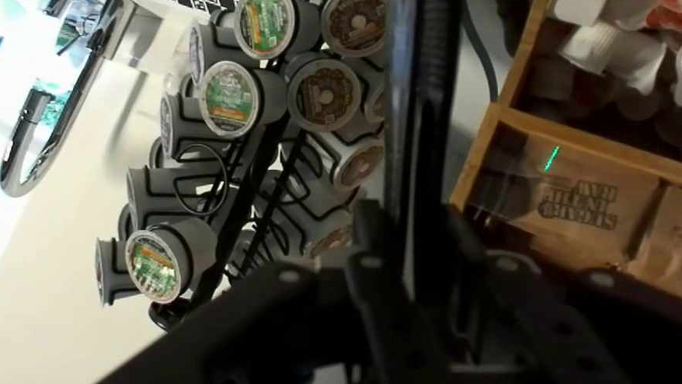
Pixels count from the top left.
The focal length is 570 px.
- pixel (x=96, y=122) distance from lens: 1.097 meters
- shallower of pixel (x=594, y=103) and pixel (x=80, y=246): Pixel (x=594, y=103)
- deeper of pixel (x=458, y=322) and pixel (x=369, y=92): Pixel (x=369, y=92)
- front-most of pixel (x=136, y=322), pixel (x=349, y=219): Pixel (x=349, y=219)
